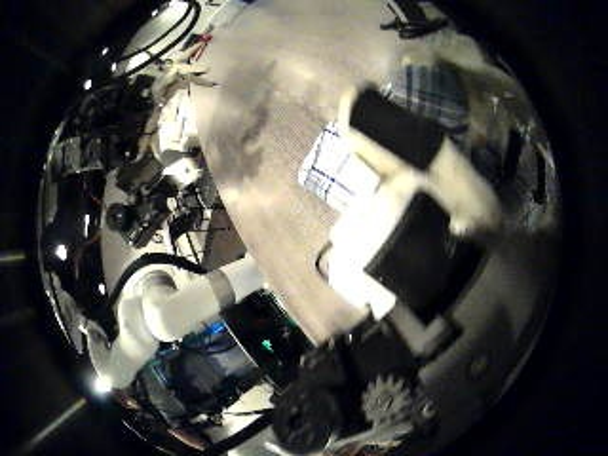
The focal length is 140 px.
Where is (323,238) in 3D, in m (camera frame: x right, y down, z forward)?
(0.028, 0.016, 0.158)

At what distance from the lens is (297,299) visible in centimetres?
21.1

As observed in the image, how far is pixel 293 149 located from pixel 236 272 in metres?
0.29

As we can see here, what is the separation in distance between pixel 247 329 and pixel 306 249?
0.41 meters

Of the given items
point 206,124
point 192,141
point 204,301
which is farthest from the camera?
point 192,141

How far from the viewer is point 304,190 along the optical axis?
0.16 meters

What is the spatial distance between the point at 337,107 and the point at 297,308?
27.8 cm

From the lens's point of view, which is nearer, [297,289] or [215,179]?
[297,289]

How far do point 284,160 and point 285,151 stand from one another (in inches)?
0.47

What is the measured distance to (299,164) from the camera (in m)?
0.15

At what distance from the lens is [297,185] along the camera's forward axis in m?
0.16

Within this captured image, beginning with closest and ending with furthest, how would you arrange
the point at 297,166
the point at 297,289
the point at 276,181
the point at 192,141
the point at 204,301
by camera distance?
1. the point at 297,166
2. the point at 276,181
3. the point at 297,289
4. the point at 204,301
5. the point at 192,141

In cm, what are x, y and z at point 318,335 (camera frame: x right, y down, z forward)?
(3.2, 18.7, 20.3)

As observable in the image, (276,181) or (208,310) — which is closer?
(276,181)

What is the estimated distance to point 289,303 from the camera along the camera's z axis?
225mm

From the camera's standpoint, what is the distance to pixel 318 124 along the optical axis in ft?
0.42

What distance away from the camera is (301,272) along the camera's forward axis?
191 mm

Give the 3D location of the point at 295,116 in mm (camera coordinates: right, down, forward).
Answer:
(-4, -125, 143)

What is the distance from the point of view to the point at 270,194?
0.19 meters

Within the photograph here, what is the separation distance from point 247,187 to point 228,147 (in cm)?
10.1

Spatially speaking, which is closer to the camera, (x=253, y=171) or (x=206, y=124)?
(x=253, y=171)

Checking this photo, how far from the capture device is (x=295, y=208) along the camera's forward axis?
0.17 m

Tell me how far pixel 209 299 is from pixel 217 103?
441mm
